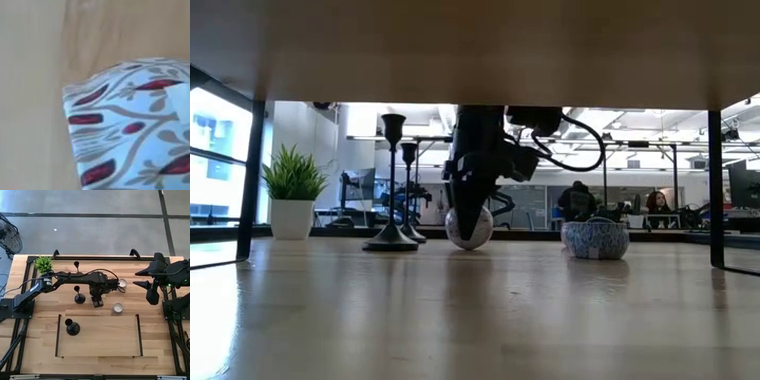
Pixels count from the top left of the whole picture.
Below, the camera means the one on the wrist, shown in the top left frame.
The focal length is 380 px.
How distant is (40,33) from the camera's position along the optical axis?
11.5 cm

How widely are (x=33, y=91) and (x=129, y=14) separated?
0.038 meters

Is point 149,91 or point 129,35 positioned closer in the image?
point 149,91

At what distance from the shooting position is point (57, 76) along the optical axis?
118 millimetres

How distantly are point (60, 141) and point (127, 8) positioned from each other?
0.048 meters

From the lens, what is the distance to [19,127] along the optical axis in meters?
0.128

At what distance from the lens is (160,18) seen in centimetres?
10.5

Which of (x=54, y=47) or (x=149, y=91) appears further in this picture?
(x=54, y=47)

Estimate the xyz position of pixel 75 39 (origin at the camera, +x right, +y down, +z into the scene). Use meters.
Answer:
(-0.005, -0.016, 0.113)

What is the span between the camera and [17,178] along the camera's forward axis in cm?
13.5

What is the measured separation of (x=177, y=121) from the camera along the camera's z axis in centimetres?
7.1

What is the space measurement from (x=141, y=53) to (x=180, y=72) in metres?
0.028

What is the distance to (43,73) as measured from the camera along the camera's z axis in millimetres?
119

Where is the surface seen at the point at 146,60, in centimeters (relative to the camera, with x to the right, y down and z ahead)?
(1.3, -0.8, 9.4)

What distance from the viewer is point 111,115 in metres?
0.076

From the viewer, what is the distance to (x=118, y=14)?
107mm

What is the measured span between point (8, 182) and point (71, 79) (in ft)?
0.151

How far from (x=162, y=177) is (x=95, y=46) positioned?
5.6cm

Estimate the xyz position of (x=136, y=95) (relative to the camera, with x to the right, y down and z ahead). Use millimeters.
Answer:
(9, 0, 78)
